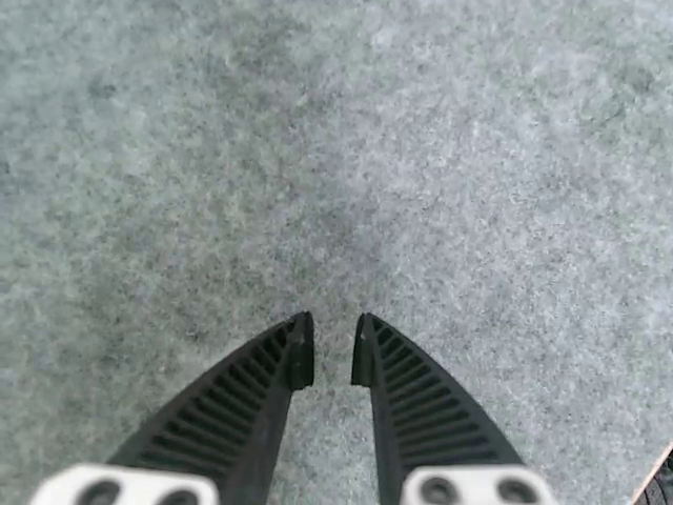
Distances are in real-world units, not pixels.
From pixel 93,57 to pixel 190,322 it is 3 inches.
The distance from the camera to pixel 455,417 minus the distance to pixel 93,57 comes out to -2 inches.
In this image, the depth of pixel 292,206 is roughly 6 inches.
